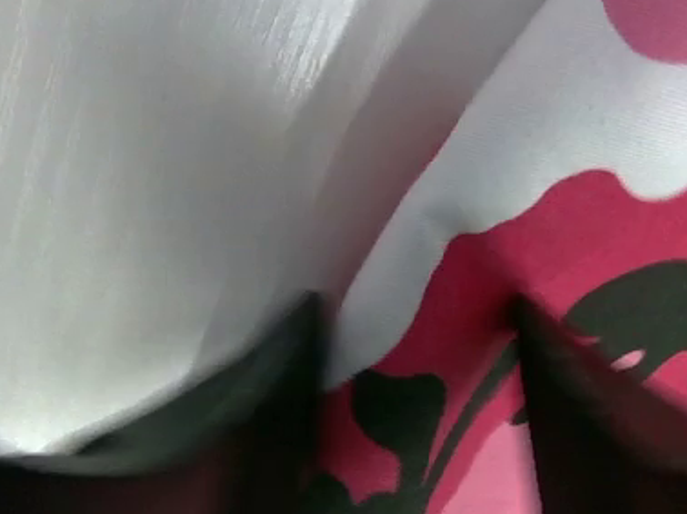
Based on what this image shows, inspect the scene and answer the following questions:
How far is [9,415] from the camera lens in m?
0.135

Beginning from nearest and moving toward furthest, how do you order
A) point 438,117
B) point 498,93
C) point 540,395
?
point 540,395 < point 498,93 < point 438,117

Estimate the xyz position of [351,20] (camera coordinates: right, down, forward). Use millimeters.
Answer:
(2, -42, 125)

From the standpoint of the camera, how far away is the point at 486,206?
0.125 meters

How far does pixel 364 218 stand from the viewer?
14.5 centimetres

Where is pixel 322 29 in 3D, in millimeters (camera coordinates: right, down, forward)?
(-3, -40, 124)

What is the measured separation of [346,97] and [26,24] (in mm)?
52

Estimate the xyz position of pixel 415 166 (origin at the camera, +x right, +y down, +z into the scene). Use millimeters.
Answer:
(15, -18, 143)

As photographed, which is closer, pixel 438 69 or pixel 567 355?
pixel 567 355

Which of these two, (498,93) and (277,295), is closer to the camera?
(498,93)

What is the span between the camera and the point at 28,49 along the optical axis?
110 mm

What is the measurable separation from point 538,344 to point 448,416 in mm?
34

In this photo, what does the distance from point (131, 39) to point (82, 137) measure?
0.018m

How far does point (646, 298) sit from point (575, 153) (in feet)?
0.131

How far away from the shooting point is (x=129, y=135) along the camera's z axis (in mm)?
122

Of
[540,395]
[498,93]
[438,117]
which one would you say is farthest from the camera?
[438,117]

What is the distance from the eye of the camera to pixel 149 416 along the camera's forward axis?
8.9cm

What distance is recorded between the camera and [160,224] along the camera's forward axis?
13.1cm

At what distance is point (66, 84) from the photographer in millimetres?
115

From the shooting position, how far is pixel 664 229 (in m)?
0.134

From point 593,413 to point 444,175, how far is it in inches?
2.08

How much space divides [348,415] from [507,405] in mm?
36

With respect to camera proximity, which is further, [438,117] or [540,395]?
[438,117]
